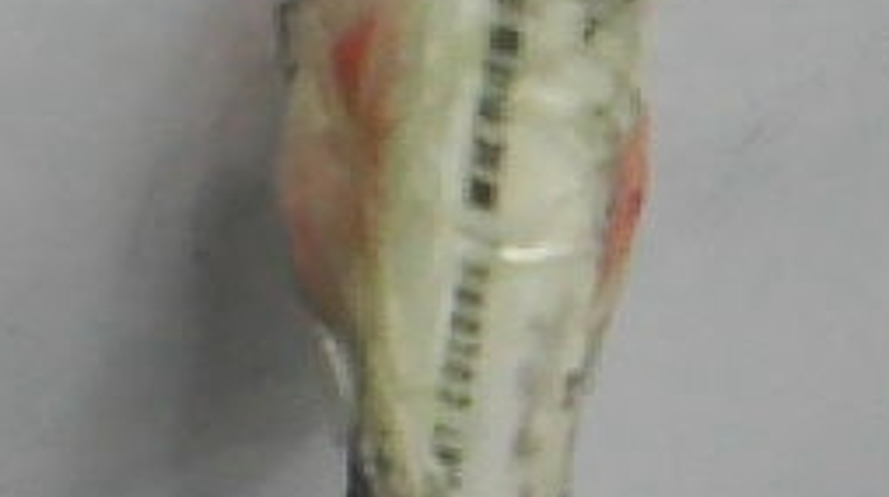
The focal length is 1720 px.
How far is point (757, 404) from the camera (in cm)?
17.7
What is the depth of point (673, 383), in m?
0.169
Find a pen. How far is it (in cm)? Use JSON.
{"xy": [460, 162], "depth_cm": 10.4}
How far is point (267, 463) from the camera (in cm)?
14.9
